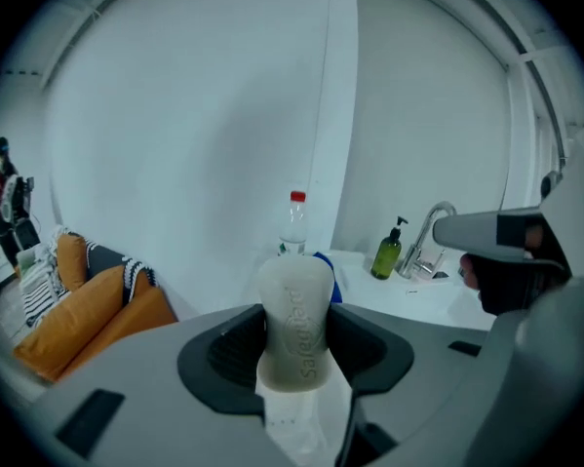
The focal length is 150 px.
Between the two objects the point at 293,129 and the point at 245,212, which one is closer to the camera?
the point at 293,129

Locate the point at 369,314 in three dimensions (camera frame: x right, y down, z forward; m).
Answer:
(0.042, 0.044, 0.068)

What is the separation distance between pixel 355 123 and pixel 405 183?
13.24 inches

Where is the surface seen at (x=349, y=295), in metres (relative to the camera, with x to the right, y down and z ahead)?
(0.152, 0.166, 0.357)

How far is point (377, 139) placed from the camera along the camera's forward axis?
481 millimetres

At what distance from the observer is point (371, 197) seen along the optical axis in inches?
22.22

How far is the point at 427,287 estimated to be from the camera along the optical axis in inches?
14.98

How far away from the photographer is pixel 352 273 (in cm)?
42.3

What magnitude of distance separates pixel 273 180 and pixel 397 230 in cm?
37.8

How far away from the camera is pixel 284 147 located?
37.3 cm

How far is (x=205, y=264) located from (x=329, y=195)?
517 mm

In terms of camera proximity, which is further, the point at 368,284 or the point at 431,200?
the point at 431,200

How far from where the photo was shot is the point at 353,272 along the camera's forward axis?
42.8 cm

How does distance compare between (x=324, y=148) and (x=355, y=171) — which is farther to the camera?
(x=355, y=171)

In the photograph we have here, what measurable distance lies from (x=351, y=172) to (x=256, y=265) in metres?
0.494

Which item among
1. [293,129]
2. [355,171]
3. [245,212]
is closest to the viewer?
[293,129]

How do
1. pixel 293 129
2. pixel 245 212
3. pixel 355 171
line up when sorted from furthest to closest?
pixel 355 171
pixel 245 212
pixel 293 129

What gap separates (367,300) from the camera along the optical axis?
347 mm

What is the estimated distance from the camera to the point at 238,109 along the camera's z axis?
33.8 cm

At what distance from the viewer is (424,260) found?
0.368m

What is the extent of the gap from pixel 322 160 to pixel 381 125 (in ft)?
1.221

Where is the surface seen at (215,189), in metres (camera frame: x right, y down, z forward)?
(-0.238, -0.137, 0.424)

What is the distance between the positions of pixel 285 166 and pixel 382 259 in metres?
0.390
